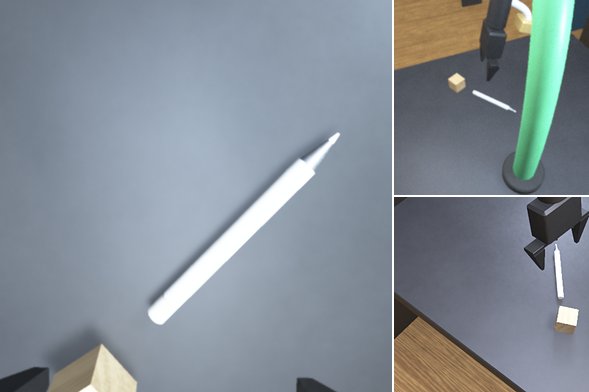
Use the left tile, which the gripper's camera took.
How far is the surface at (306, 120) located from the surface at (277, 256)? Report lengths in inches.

3 inches

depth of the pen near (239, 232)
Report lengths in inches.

8 inches

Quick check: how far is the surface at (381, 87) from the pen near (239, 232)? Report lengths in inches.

4 inches

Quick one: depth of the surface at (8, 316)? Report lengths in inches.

8 inches

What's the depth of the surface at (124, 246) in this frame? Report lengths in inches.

8 inches

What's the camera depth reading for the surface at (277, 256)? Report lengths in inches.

8 inches

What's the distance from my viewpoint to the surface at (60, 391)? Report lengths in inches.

8 inches

